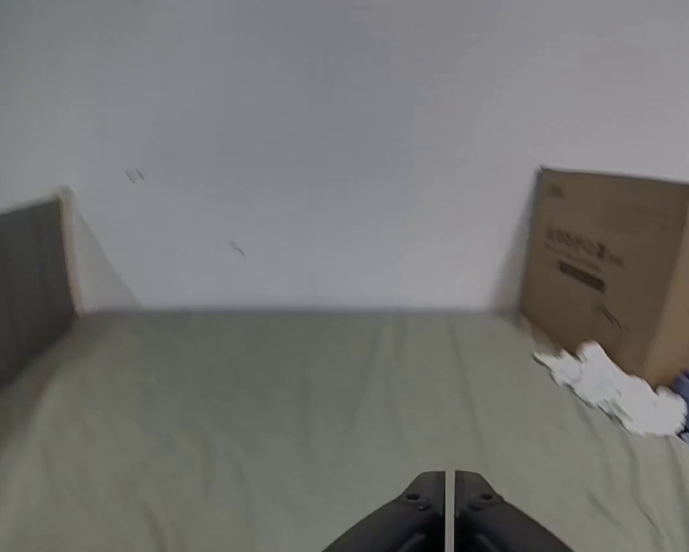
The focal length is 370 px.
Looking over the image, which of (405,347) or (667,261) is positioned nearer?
(667,261)

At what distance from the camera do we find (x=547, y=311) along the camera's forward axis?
1.005m

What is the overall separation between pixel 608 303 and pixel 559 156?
1.921 feet

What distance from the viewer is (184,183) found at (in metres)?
1.042

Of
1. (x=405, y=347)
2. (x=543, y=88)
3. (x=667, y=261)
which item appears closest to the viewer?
(x=667, y=261)

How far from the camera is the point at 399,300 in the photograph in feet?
3.836

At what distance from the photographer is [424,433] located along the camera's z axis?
56.0 centimetres

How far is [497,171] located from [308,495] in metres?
1.029

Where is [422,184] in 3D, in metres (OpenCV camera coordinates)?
(0.220, -0.275, 1.076)

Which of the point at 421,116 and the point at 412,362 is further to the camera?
the point at 421,116

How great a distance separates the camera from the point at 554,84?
3.244 feet

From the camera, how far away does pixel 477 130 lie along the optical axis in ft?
3.391

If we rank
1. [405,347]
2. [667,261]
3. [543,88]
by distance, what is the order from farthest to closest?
1. [543,88]
2. [405,347]
3. [667,261]

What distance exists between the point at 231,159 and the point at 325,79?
0.339 meters

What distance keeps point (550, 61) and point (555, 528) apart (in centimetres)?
127.6

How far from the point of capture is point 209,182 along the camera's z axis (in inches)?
41.19

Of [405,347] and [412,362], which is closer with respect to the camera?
[412,362]

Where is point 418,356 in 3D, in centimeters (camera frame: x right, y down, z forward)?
(16.6, 18.6, 83.2)

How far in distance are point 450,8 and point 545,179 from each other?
627 mm

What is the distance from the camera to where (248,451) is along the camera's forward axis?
0.521m

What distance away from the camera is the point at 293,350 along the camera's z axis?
2.819 feet

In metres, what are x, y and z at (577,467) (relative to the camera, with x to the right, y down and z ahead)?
(0.346, 0.299, 0.441)

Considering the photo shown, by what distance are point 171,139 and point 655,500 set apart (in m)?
1.376
